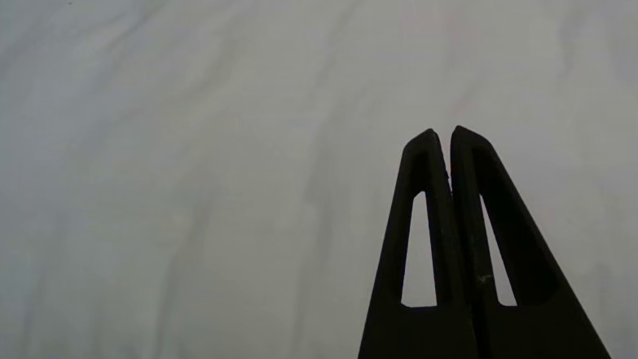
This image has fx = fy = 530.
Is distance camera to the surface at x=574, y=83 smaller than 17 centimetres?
no
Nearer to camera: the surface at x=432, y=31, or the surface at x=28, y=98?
the surface at x=432, y=31
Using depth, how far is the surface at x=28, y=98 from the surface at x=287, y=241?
20.2 centimetres
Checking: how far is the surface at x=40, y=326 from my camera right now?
29.4 centimetres
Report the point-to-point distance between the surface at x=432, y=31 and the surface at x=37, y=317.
26.5 centimetres
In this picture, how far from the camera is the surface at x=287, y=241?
27.5 centimetres
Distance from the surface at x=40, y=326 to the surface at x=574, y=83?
30.8 centimetres
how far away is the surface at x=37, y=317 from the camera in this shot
29.6 centimetres
